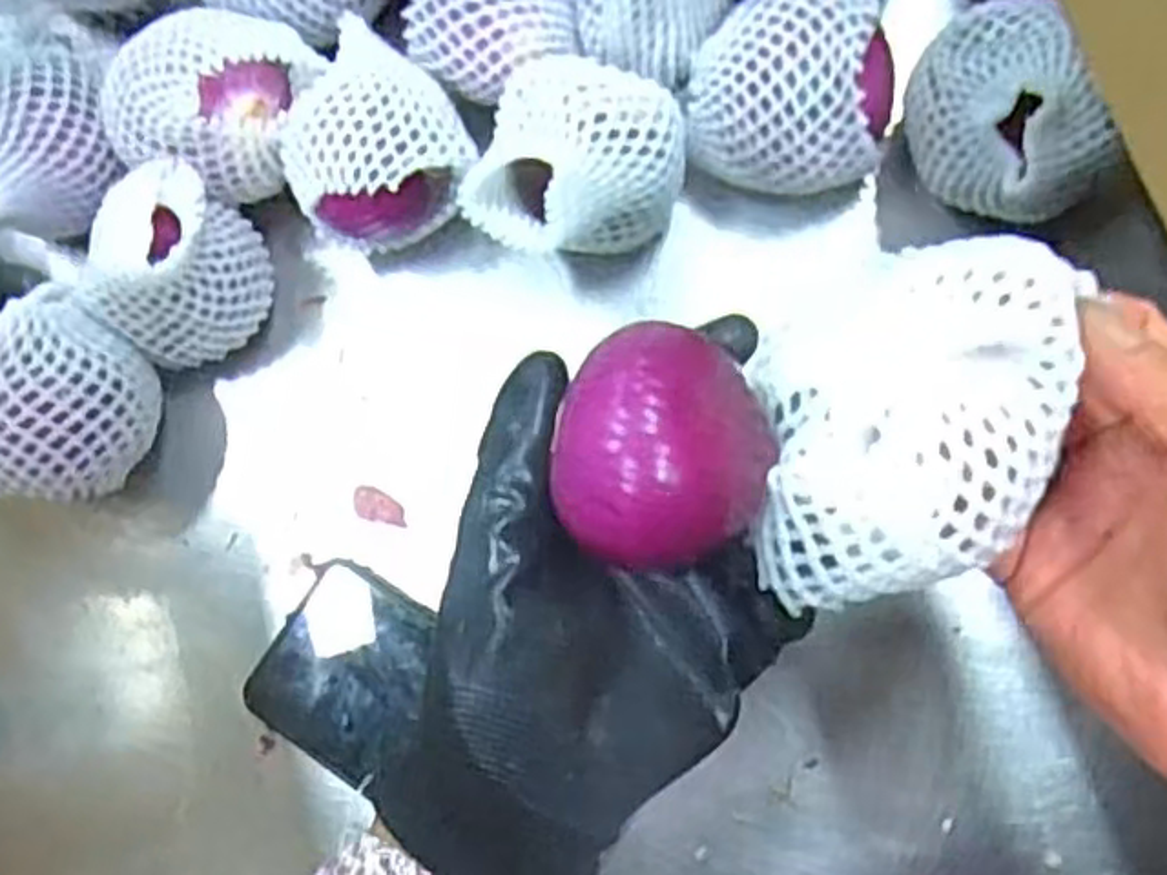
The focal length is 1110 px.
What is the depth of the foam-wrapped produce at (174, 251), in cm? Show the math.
Edge pixels: (107, 191), (258, 333)
Physical size ≈ 9.2 cm
Apparent size = sqrt((258 - 107)^2 + (333 - 191)^2) = 207 px
Distance = focal length * physical size / apparent size = 1110 * 9.2 / 207 = 49.3 cm
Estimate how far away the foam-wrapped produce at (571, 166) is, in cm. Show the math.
Edge pixels: (462, 180), (683, 179)
Physical size ≈ 9.5 cm
Apparent size = sqrt((683 - 462)^2 + (180 - 179)^2) = 221 px
Distance = focal length * physical size / apparent size = 1110 * 9.5 / 221 = 47.7 cm
